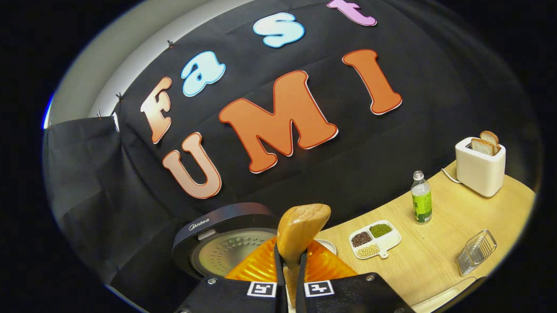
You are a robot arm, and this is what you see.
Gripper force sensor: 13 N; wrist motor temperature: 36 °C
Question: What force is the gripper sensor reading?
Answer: 13 N

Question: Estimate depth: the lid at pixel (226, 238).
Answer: 20.3 cm

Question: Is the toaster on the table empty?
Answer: No, bread is in it

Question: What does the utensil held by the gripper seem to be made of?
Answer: Wood

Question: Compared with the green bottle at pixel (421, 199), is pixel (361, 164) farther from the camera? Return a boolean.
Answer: true

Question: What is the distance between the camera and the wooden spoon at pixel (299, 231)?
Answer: 9.6 cm

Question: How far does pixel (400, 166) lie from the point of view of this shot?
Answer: 56.3 cm

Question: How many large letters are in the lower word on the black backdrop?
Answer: There are three letters in the lower word.

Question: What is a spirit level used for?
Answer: It is used to check whether a surface is perfectly horizontal or vertical.

